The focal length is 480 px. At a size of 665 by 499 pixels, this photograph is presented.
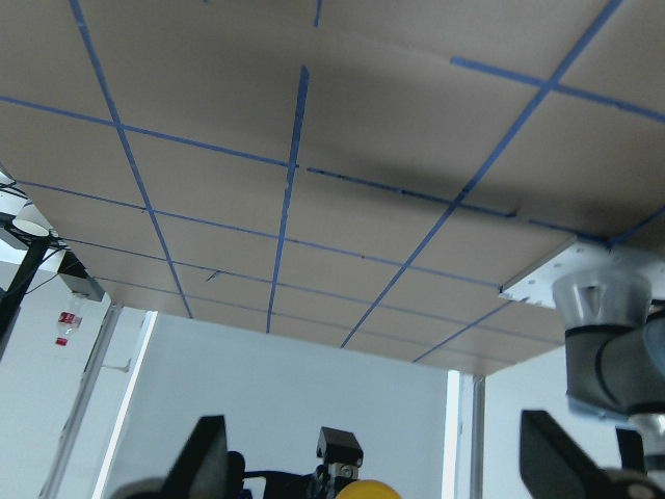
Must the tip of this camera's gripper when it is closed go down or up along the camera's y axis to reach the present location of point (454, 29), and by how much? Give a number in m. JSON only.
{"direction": "up", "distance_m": 0.259}

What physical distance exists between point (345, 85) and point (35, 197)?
684 millimetres

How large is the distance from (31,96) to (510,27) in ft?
1.919

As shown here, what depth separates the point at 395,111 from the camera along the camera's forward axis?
55.1cm

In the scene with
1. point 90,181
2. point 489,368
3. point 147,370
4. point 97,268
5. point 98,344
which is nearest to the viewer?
point 90,181

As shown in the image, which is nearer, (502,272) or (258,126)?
(258,126)

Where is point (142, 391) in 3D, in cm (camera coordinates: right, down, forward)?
(-93.7, 69.3, 236.0)

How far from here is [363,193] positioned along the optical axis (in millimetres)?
715

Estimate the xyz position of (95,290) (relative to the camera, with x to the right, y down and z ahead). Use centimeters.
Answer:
(-71.0, 12.2, 143.2)

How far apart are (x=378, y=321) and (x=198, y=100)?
2.646ft

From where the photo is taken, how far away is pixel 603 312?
30.64 inches

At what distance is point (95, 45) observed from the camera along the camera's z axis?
528 mm

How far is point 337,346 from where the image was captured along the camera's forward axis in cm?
154.1

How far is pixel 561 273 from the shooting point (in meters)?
0.823

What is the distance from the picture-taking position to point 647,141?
531mm

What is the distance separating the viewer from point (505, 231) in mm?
747

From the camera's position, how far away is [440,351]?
1410mm

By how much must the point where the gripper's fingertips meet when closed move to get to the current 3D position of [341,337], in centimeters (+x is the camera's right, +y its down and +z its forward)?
(0.8, 20.3, 127.2)

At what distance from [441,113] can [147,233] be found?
66.4 cm

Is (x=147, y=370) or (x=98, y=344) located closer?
(x=98, y=344)

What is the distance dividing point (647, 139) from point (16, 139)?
2.797ft

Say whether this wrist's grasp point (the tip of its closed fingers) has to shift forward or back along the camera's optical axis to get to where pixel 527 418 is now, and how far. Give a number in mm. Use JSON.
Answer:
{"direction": "back", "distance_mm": 20}

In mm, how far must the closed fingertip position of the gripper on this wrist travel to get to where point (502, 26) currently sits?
399

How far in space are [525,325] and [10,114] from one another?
105.3 cm

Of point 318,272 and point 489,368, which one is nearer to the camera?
point 318,272

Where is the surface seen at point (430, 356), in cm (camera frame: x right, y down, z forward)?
(29.0, 32.2, 146.1)

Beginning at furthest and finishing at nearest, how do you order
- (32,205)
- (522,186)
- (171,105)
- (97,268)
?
(97,268), (32,205), (522,186), (171,105)
